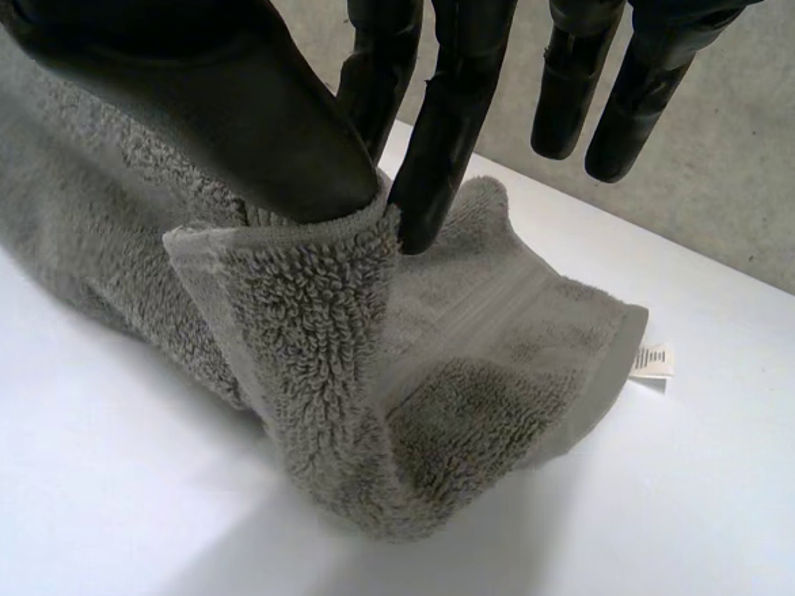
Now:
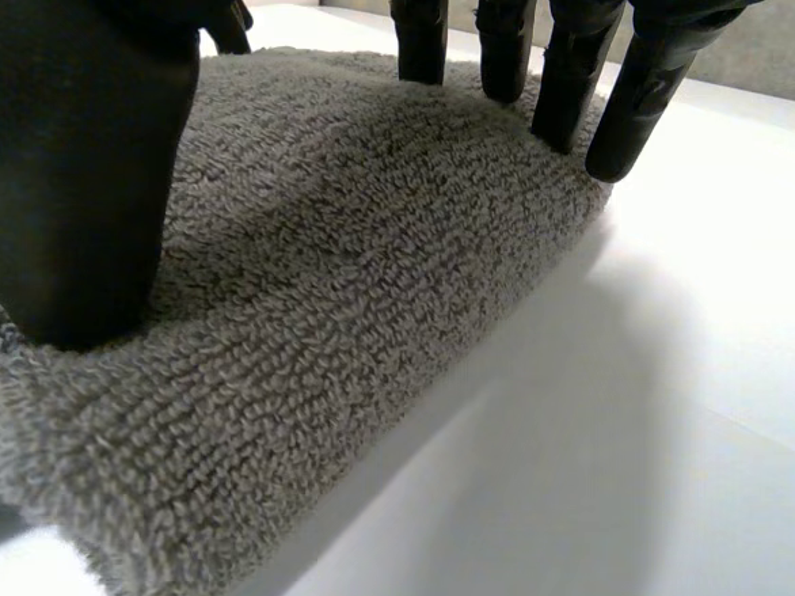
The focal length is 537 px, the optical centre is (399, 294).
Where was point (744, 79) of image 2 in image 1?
[497, 154]
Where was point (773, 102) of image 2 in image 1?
[511, 176]
